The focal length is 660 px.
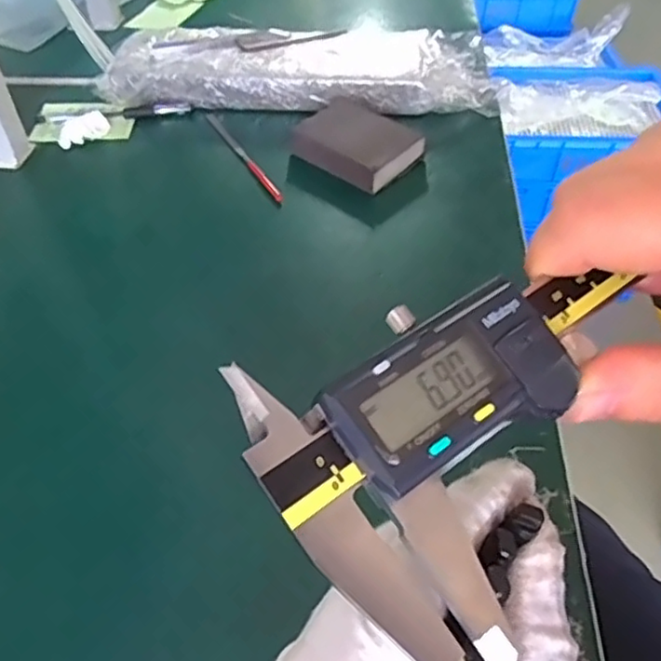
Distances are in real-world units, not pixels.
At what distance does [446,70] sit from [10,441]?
0.57 metres

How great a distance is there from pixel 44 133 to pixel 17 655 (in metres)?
0.47

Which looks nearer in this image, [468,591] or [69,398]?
[468,591]

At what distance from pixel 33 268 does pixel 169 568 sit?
1.151 feet

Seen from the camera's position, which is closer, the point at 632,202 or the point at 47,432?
the point at 632,202

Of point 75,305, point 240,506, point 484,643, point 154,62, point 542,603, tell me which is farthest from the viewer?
point 240,506

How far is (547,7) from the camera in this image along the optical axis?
5.143ft

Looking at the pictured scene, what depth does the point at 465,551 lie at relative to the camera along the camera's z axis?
0.14m

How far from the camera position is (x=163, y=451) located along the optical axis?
30.87 inches

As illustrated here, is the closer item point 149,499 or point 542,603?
point 542,603

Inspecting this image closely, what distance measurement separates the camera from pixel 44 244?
0.63m

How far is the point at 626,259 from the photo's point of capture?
0.16m

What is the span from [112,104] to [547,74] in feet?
3.22

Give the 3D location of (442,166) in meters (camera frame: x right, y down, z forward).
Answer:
(0.095, -0.139, 0.558)

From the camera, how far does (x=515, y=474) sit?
17.5cm

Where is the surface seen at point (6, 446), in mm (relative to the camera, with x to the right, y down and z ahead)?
(-339, 121, 690)

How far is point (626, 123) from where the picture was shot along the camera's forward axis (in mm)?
1223

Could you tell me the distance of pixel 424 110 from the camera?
1.976 feet

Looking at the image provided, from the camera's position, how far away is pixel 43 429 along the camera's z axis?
2.347 feet

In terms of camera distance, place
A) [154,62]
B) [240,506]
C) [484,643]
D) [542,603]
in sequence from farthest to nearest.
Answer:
[240,506] → [154,62] → [542,603] → [484,643]

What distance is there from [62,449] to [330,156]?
1.426ft

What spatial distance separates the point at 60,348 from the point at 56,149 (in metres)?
0.24

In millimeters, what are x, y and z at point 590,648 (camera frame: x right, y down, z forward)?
(120, 147, 305)
